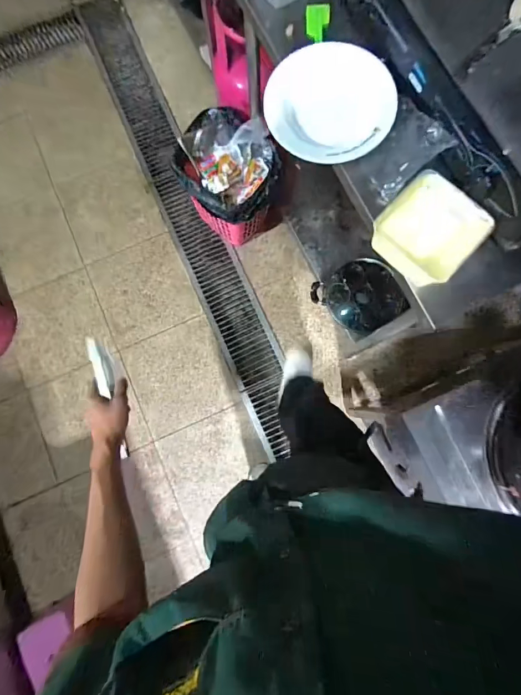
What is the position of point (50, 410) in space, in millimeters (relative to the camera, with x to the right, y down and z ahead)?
(-865, 261, 1501)

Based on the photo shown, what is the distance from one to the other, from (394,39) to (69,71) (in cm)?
174.2

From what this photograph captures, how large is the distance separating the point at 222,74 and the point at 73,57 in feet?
3.325

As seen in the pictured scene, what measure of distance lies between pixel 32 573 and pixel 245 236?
1556 mm

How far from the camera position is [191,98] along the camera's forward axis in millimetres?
1752

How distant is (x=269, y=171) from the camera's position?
46.44 inches

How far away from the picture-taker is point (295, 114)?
70.2cm

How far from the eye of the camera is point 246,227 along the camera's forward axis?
4.976ft

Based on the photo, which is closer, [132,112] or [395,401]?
[395,401]

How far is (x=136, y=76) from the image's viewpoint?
1.702 metres

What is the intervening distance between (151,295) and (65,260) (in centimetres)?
39.1

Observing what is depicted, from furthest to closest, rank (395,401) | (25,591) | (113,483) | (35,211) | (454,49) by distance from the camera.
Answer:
(35,211) → (25,591) → (395,401) → (454,49) → (113,483)

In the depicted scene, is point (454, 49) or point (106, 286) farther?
point (106, 286)

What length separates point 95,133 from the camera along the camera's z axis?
5.549 feet

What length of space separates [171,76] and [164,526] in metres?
2.039

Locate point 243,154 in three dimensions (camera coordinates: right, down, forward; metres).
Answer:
(-0.056, -0.639, 1.212)

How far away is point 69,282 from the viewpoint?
154.8 centimetres

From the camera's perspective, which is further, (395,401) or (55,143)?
(55,143)

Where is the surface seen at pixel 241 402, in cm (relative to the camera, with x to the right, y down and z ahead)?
(-7.6, 22.6, 149.6)

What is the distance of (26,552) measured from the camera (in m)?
1.390

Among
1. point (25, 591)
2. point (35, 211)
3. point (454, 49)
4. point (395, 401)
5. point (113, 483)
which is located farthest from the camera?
point (35, 211)

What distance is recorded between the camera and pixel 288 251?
155.1cm

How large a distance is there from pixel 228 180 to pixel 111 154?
2.626 feet
